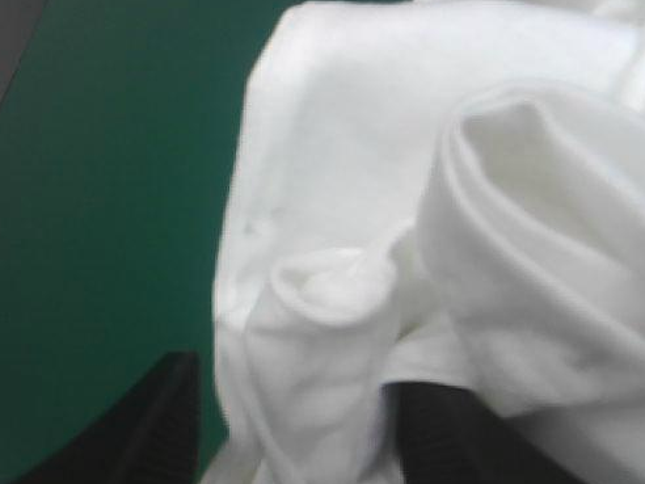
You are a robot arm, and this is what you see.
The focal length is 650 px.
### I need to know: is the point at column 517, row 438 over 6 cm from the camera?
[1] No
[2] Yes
2

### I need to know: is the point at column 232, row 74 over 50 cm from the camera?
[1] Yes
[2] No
2

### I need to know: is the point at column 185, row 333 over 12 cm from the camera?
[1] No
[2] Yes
2

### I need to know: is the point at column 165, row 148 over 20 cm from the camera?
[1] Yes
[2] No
1

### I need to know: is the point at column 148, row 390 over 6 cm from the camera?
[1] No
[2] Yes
2

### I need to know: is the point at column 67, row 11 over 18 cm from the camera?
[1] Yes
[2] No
1

